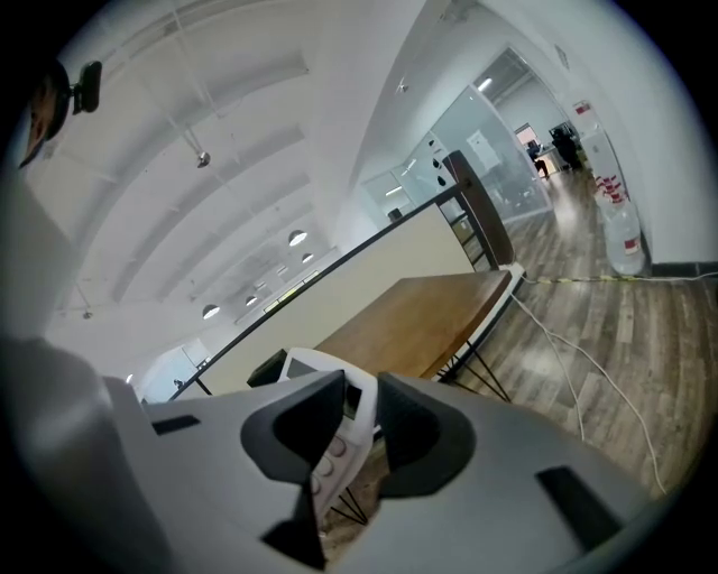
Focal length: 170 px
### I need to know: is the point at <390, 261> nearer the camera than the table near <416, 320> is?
No.

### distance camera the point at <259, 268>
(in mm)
4989

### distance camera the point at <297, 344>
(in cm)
79.0

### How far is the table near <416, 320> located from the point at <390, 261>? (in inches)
19.7

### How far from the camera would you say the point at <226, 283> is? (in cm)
453.5

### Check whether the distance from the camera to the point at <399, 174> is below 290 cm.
No.

